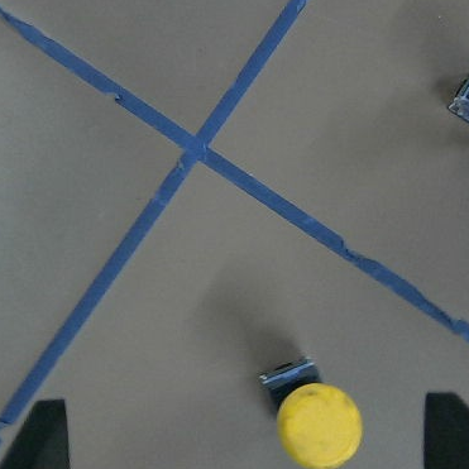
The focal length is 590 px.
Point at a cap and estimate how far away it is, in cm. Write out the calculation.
Pixel: (317, 416)
Opposite edges: (289, 395), (349, 456)
Span in pixels = √((349 - 289)² + (456 - 395)²) = 86 px
Actual span ≈ 3.9 cm
Depth = focal length × actual span / span in pixels = 590 × 3.9 / 86 = 26.8 cm
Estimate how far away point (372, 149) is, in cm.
36.0
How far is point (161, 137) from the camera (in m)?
0.361
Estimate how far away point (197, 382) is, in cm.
34.4
